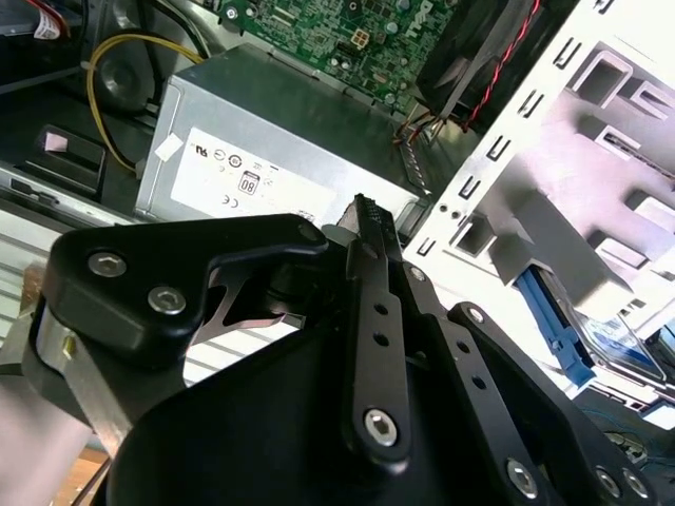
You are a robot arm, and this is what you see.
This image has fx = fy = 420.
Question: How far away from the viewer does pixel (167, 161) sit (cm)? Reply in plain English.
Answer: Pixel (167, 161) is at a depth of 21.1cm.

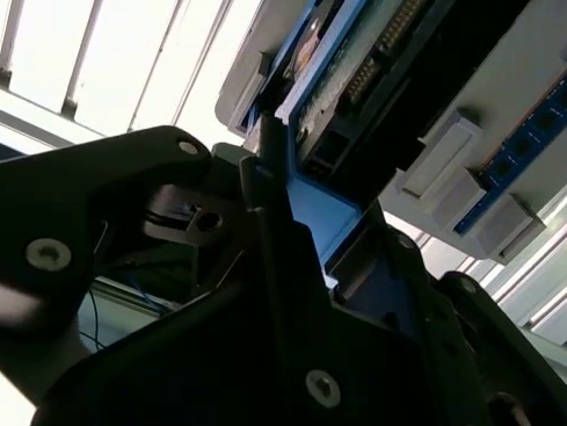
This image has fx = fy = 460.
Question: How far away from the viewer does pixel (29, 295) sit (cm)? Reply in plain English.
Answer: Pixel (29, 295) is at a depth of 6.2cm.

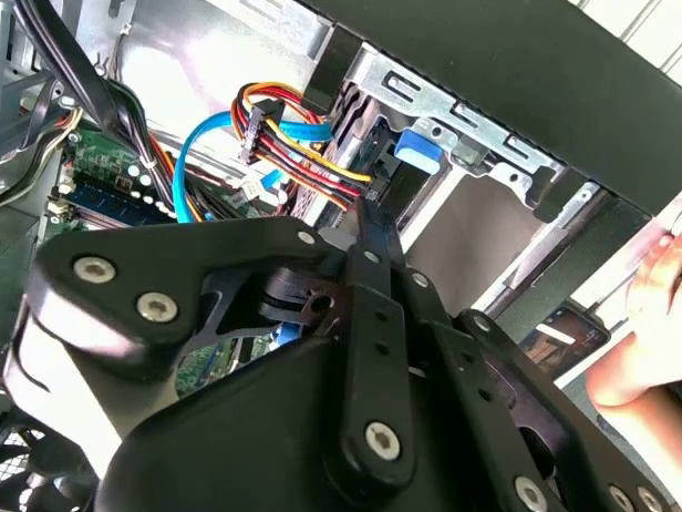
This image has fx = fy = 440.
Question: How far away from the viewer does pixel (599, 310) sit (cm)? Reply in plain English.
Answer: Pixel (599, 310) is at a depth of 41.5cm.

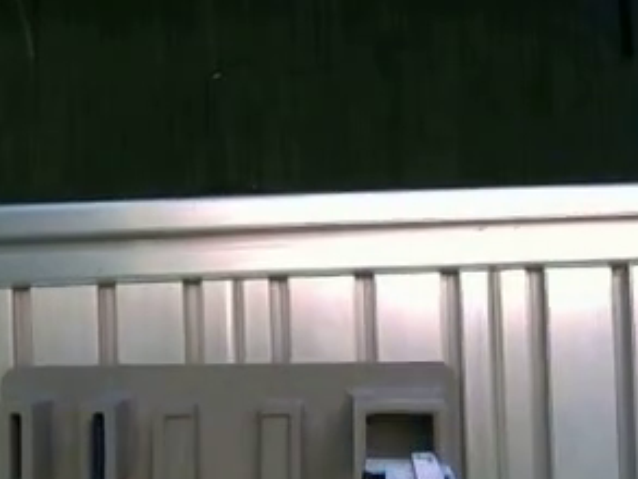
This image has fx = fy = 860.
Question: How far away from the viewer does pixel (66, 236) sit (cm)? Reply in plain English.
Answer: Pixel (66, 236) is at a depth of 40.6cm.

